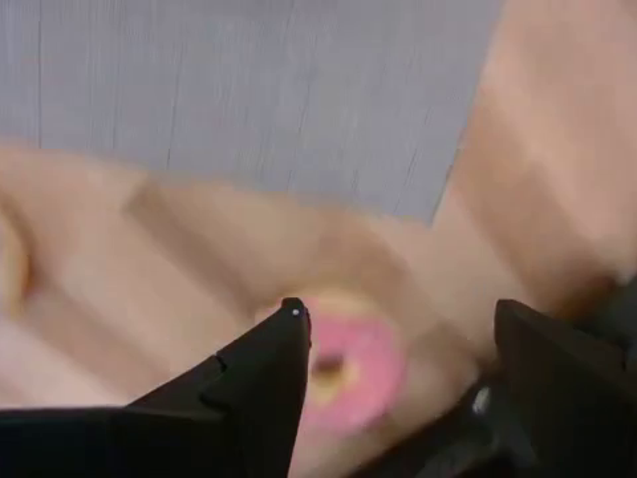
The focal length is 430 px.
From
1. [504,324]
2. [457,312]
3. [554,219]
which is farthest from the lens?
[457,312]

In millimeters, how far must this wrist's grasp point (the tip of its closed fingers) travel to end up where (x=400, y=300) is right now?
126

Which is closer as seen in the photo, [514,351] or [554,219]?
[514,351]

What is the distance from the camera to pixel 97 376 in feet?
0.834

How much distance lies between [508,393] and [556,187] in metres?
0.113

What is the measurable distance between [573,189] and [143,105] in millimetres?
208

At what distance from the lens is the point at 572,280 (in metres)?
0.223

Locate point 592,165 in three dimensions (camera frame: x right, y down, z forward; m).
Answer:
(0.136, -0.037, 0.200)

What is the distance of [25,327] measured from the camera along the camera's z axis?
0.243m

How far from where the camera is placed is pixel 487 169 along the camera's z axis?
20.3cm

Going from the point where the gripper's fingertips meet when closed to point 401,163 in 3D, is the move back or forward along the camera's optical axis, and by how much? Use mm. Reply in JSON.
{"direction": "forward", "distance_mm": 96}

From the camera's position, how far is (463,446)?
236mm

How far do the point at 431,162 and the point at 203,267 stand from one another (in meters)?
0.126

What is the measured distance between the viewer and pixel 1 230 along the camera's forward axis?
200 millimetres

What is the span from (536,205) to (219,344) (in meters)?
0.184

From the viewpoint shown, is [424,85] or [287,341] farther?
[424,85]

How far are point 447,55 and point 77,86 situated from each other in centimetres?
16.1

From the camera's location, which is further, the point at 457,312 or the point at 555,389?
the point at 457,312

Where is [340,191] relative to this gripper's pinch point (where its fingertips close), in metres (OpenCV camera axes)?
(-0.011, -0.042, 0.102)

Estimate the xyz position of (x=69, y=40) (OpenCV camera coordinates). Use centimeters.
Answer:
(-10.3, -8.3, 19.0)

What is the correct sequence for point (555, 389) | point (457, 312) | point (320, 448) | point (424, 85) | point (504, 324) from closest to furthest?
point (555, 389), point (504, 324), point (424, 85), point (457, 312), point (320, 448)

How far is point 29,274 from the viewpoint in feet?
0.758

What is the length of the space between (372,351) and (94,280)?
146mm

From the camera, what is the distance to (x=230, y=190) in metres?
0.211

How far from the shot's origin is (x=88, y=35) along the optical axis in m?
0.189

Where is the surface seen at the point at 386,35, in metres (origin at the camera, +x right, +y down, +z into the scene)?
(0.030, -0.088, 0.183)

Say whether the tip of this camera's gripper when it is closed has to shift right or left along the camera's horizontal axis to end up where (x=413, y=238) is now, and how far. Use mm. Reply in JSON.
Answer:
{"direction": "right", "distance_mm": 27}
